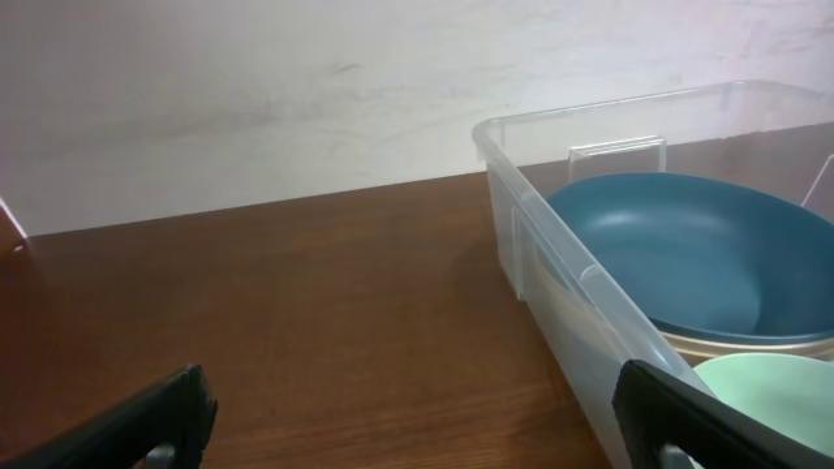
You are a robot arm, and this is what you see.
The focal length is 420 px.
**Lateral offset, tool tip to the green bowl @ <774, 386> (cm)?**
right 17.5 cm

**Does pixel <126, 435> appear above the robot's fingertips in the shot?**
no

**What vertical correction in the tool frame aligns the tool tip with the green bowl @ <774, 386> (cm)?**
down 8.4 cm

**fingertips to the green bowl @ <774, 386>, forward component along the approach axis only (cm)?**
8.1 cm

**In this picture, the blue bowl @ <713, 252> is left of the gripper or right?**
right

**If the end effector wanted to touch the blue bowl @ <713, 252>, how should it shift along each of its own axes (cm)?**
right 24.5 cm; down 9.3 cm; forward 23.7 cm

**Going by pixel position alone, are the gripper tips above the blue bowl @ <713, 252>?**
no

